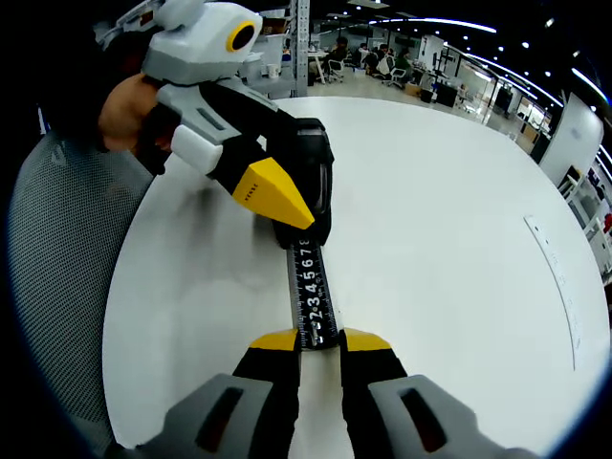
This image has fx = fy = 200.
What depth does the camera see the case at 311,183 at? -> Around 126 mm.
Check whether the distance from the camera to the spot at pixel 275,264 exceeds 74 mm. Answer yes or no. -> Yes.
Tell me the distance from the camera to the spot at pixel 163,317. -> Around 122 mm.
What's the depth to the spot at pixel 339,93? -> Around 2832 mm.
